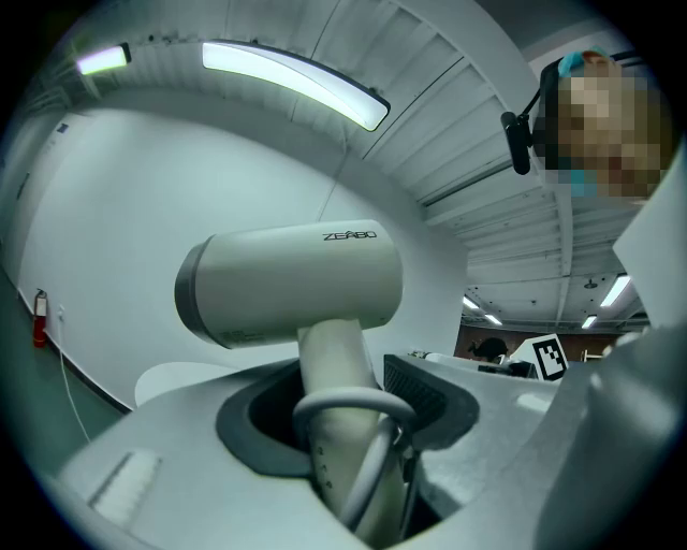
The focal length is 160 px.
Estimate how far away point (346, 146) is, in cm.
113.5
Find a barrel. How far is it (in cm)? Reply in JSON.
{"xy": [289, 285], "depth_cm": 9.0}
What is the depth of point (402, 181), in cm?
132.3
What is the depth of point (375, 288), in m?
0.099
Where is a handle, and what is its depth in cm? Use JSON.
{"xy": [335, 376], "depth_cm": 7.6}
